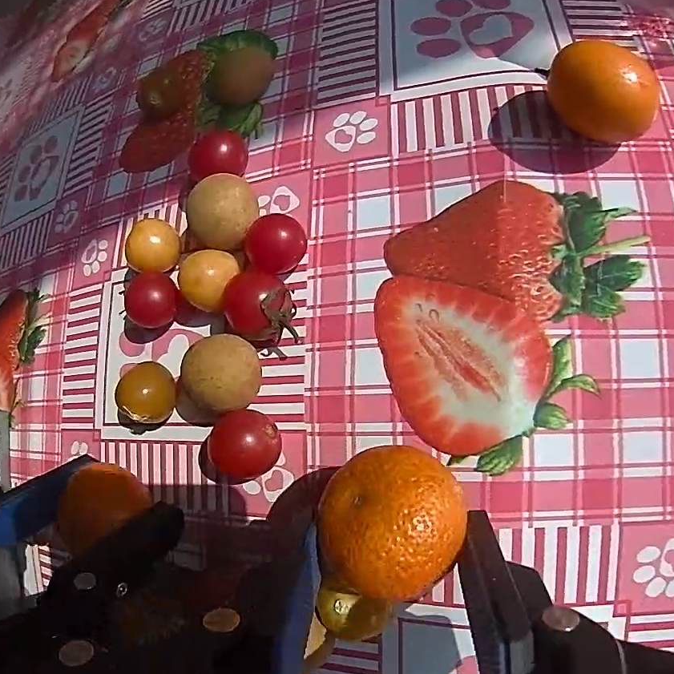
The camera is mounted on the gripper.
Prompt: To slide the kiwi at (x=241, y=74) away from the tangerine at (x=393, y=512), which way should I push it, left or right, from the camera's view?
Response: Left

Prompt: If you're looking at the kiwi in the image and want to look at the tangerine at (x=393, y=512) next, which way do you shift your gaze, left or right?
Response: Right

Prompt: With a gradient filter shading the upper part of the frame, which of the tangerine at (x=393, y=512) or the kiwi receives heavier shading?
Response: The kiwi

